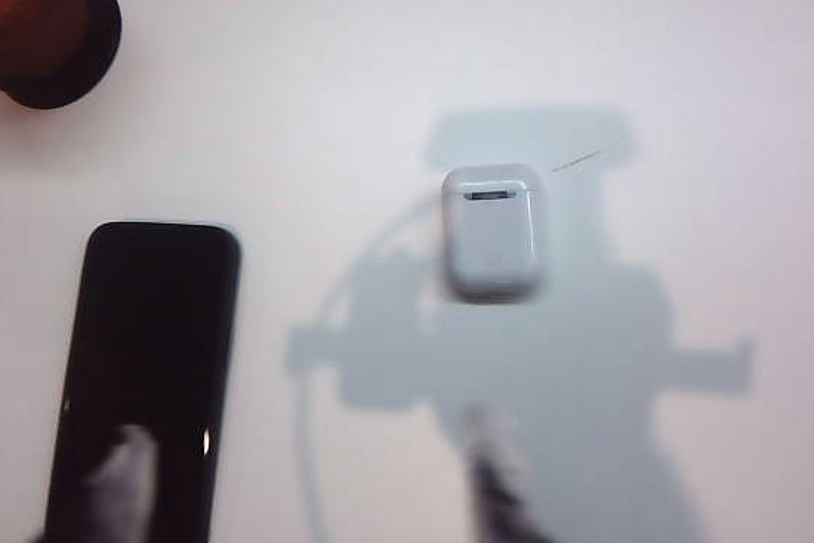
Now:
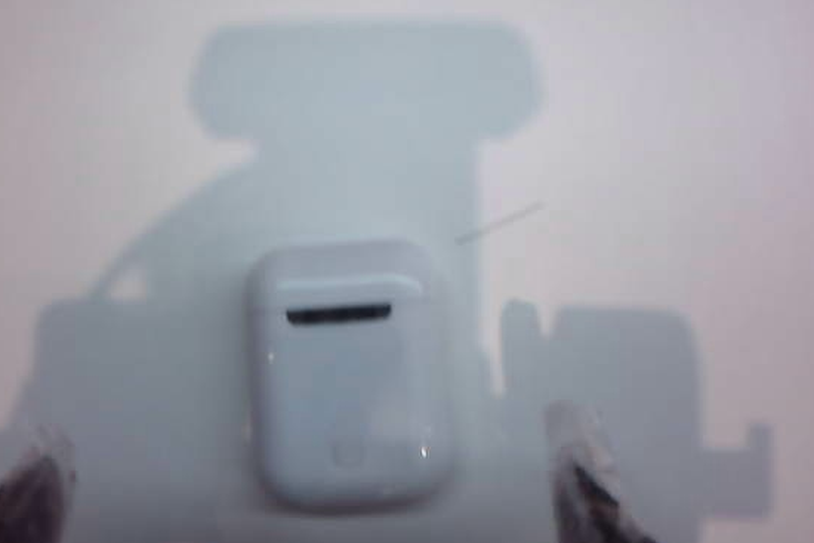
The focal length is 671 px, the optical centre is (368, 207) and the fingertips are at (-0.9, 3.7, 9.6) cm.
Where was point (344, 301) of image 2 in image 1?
[490, 189]
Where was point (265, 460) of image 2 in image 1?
[453, 265]
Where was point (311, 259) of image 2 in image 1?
[474, 171]
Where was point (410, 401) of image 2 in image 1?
[524, 235]
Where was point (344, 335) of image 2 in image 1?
[491, 205]
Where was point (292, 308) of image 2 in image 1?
[465, 192]
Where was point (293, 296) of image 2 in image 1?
[466, 186]
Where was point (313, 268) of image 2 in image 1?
[475, 175]
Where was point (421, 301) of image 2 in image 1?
[527, 190]
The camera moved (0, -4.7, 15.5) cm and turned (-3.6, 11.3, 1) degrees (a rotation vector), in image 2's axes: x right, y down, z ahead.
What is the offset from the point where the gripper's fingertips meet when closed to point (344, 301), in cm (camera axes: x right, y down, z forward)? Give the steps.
Same point in image 1: (490, 189)
Lens distortion: small
Corrected for the turn = (490, 189) rotated by (3.6, -11.3, -1) degrees = (356, 146)
Disparity in y = 146 - 301 = -155 px
Pixels from centre = 146 - 207 = -61 px
Depth = (focal length * move down - pixels from centre * move ahead) / disparity = (671 * (-4.7) - (-61) * 15.5) / (-155) = (-3153.7 - (-945.5)) / (-155) = -2208.2 / (-155) = 14.2 cm
Right of the camera = (x - centre x) * depth / focal length = (344 - 368) * 14.2 / 671 = -0.5 cm
Down from the camera = (y - centre y) * depth / focal length = (301 - 207) * 14.2 / 671 = 2.0 cm
From the fingertips = (right, down, depth) - fingertips = (-0.5, 2.0, 14.2) - (-0.9, 3.7, 9.6) = (0.4, -1.7, 4.6) cm
Between the fingers? no
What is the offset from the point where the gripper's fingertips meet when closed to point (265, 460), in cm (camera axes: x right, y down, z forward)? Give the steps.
Same point in image 1: (453, 265)
Lens distortion: small
Corrected for the turn = (453, 265) rotated by (3.6, -11.3, -1) degrees = (321, 222)
Disparity in y = 222 - 460 = -238 px
Pixels from centre = 222 - 207 = 15 px
Depth = (focal length * move down - pixels from centre * move ahead) / disparity = (671 * (-4.7) - 15 * 15.5) / (-238) = (-3153.7 - 232.5) / (-238) = -3386.2 / (-238) = 14.2 cm
Right of the camera = (x - centre x) * depth / focal length = (265 - 368) * 14.2 / 671 = -2.2 cm
Down from the camera = (y - centre y) * depth / focal length = (460 - 207) * 14.2 / 671 = 5.4 cm
From the fingertips = (right, down, depth) - fingertips = (-2.2, 5.4, 14.2) - (-0.9, 3.7, 9.6) = (-1.3, 1.7, 4.6) cm
Between the fingers? no
